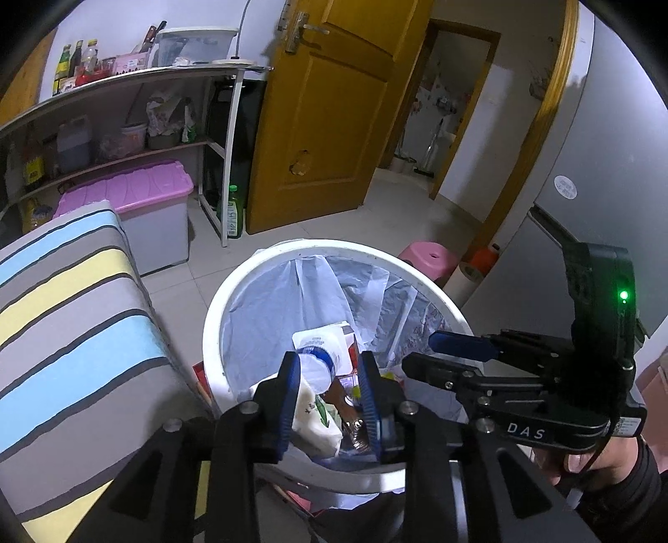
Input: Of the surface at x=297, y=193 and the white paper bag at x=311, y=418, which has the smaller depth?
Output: The white paper bag at x=311, y=418
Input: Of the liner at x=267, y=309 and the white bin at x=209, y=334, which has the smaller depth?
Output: The white bin
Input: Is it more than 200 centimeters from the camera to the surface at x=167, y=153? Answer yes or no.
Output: No
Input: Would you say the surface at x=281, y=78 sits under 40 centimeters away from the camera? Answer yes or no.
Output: No
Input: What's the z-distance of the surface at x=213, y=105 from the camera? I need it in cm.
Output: ~81 centimeters
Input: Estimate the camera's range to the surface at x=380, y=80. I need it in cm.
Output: ~93 centimeters
